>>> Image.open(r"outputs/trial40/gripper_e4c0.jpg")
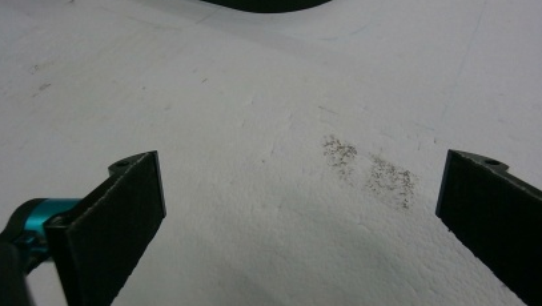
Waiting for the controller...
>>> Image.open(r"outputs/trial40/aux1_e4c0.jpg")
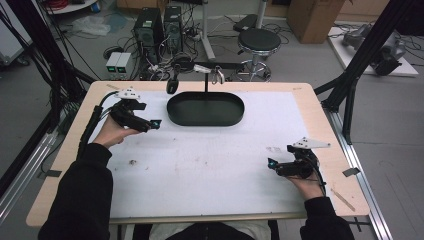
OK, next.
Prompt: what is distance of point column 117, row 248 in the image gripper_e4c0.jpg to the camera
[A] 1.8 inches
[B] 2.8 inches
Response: B

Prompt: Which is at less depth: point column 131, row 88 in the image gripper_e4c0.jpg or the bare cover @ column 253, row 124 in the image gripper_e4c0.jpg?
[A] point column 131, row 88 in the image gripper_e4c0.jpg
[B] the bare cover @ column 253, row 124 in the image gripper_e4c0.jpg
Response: B

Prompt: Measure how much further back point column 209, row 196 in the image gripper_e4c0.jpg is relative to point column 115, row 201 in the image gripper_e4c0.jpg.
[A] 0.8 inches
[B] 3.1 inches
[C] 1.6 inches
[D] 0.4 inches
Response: B

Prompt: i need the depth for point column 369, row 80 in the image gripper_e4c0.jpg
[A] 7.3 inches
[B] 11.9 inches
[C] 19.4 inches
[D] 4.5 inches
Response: A

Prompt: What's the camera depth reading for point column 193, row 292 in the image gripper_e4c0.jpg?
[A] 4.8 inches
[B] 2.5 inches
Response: A

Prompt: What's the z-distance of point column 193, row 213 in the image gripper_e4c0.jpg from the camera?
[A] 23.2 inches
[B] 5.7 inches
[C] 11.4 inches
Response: B

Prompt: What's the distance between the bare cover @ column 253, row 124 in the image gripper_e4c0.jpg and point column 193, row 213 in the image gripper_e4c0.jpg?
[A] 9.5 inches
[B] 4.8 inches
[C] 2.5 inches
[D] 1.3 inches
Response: C

